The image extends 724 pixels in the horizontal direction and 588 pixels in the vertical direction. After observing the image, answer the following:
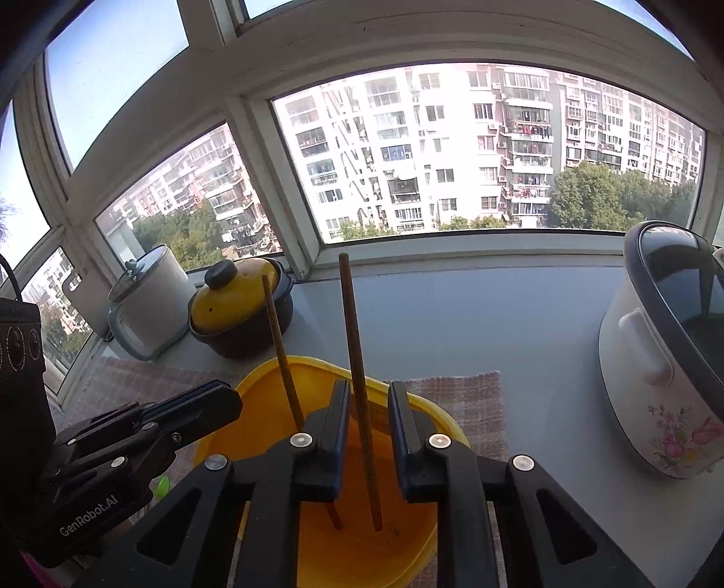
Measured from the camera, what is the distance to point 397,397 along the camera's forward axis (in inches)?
4.13

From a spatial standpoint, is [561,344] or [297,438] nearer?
[297,438]

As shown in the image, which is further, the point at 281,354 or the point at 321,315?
the point at 321,315

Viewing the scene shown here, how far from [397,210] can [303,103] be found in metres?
0.229

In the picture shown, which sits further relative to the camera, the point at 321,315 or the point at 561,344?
the point at 321,315

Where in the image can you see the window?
(475, 149)

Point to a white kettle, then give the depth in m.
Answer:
(150,303), 0.387 m

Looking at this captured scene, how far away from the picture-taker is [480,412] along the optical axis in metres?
0.249

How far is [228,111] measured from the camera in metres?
0.275

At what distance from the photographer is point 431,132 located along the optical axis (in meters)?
0.325

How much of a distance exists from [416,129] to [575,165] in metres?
0.264

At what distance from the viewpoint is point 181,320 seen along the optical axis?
447 mm

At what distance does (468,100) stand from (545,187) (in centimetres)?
18.5

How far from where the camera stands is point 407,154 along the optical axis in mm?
356

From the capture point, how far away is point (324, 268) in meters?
0.487

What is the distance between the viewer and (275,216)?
400mm

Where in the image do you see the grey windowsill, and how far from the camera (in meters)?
[453, 316], 0.350 meters

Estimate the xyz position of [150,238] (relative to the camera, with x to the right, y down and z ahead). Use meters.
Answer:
(-0.551, -0.197, 0.539)

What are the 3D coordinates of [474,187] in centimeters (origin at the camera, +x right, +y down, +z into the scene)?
(17.0, -19.8, 37.5)

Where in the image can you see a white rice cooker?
(665, 362)

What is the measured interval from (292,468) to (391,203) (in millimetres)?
423
